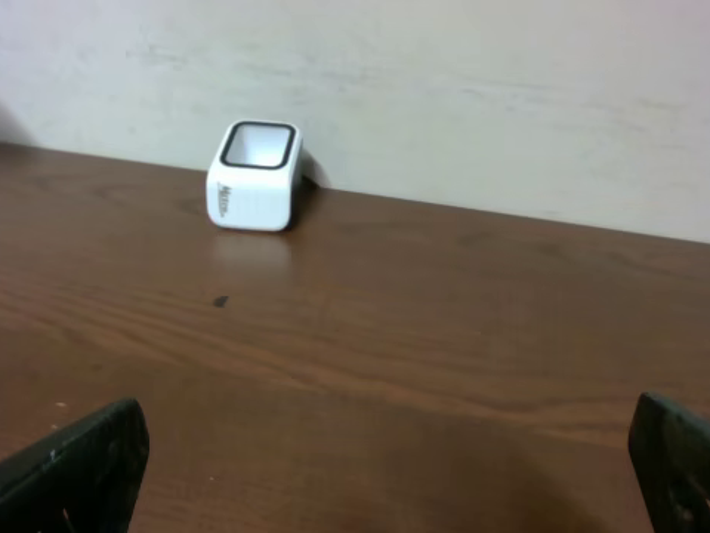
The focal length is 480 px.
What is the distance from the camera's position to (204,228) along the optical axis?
51.5cm

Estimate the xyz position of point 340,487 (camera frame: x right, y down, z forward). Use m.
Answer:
(-0.007, 0.122, 0.264)

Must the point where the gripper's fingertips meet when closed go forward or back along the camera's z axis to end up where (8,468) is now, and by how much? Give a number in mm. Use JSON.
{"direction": "back", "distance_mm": 28}

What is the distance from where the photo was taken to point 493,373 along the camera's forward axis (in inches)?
13.57

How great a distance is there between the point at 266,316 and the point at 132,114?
414mm

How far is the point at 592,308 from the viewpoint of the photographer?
41.9 centimetres

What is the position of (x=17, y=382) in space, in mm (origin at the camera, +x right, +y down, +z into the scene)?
(-219, 76, 323)

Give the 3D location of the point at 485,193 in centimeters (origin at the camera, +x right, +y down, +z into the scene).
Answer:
(16.2, -9.0, 58.2)

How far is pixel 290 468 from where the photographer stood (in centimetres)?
27.4

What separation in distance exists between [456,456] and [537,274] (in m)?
0.243

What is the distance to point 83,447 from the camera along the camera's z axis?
76mm

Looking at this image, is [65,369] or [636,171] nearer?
[65,369]

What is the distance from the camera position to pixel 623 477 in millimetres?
273

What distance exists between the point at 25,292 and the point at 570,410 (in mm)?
432

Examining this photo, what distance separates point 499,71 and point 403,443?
409mm

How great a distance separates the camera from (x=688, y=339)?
0.385 metres

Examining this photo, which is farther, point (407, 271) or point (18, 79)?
point (18, 79)

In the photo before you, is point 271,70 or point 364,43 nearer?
point 364,43

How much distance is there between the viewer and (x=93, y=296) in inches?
16.02

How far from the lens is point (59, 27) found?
612mm

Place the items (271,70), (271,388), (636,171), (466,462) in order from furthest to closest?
(271,70) > (636,171) > (271,388) > (466,462)

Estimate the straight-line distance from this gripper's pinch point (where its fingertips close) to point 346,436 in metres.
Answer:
0.212

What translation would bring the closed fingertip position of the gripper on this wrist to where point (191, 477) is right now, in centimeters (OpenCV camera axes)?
(-9.4, 8.1, 17.3)

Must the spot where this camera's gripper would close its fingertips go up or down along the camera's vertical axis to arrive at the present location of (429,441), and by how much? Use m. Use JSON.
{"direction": "down", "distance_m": 0.073}

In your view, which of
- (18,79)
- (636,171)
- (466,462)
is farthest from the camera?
(18,79)

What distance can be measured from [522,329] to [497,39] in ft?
1.024

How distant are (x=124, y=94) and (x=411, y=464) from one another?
23.35 inches
